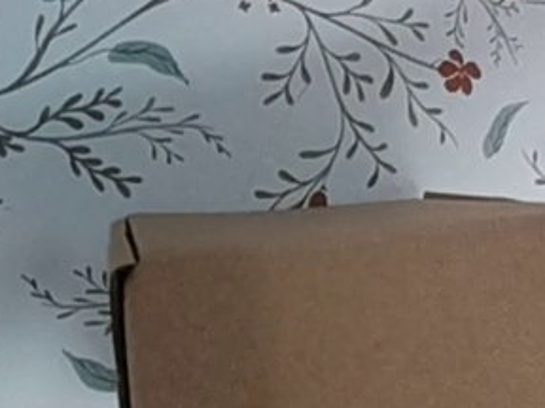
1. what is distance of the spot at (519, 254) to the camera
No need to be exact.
I'd estimate 11 cm.
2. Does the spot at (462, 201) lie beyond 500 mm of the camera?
No
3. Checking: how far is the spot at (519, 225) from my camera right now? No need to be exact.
I'd estimate 11 cm.
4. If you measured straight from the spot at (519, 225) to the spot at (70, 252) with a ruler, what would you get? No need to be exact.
Around 14 cm.
